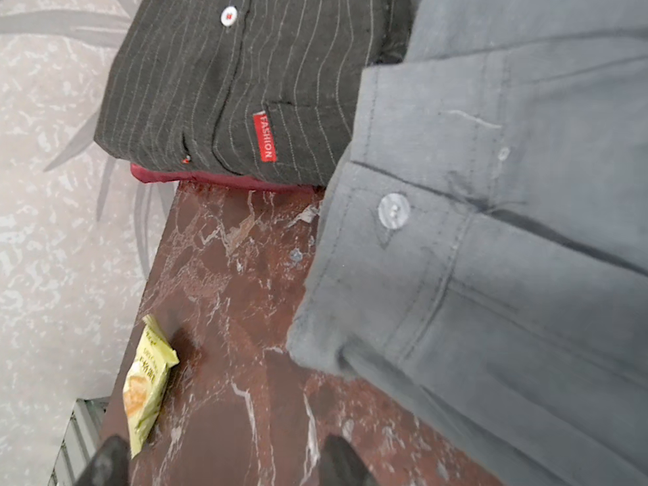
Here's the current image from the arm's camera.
depth to pixel [557, 58]: 136 millimeters
pixel [611, 227] depth estimate: 131 millimeters
pixel [103, 286] z-depth: 454 millimeters
point-to-point distance pixel [557, 58]–pixel [93, 396]: 505 millimeters
